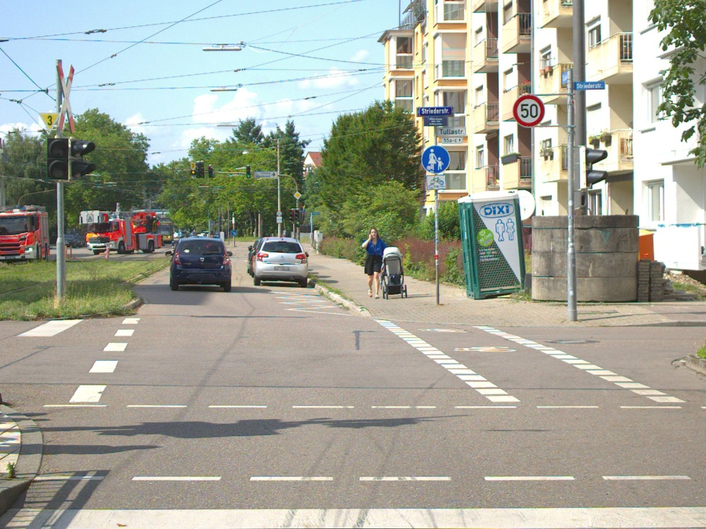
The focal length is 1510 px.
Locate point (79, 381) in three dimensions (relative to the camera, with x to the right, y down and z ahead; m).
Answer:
(-2.76, 1.17, 15.23)

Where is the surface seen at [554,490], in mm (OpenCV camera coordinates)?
(1152, 1283, 8636)

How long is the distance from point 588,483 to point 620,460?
37.2 inches

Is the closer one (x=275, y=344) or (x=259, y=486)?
(x=259, y=486)

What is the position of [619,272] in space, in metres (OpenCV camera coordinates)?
(5.29, 0.16, 30.06)

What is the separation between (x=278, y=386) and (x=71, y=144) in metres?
13.7

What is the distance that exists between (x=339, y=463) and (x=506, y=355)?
9.30m

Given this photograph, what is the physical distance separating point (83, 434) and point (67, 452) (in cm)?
95

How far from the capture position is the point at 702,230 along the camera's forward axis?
36858mm

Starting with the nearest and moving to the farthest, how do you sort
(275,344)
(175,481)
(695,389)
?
(175,481), (695,389), (275,344)

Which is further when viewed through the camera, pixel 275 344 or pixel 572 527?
pixel 275 344

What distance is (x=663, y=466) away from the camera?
31.6 feet

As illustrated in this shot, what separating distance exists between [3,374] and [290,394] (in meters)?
3.58

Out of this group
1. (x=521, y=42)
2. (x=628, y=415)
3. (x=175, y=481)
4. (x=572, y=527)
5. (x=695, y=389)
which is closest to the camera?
(x=572, y=527)

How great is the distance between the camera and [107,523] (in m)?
7.76

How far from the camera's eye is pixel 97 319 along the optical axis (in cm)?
2587

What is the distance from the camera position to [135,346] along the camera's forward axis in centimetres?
1966

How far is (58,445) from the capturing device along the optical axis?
1056cm

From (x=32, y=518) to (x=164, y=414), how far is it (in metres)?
4.62

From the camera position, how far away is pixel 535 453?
403 inches

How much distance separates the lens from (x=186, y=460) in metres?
9.86

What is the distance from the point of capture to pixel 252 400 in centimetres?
1362

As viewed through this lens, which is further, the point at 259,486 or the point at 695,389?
the point at 695,389
